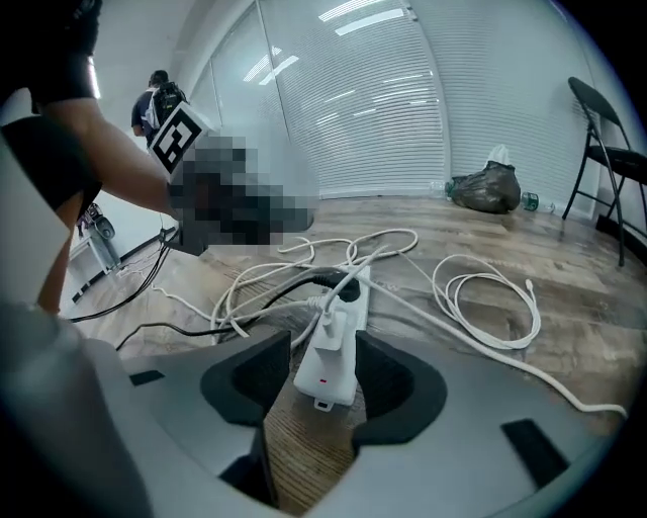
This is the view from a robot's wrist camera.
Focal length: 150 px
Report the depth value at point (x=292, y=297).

0.273 m

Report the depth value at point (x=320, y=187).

1.194 m

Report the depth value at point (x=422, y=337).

0.154 m

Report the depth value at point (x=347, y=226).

0.542 m

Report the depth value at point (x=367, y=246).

0.379 m

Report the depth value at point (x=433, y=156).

0.653 m

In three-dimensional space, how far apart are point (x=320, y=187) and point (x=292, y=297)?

1.123 m

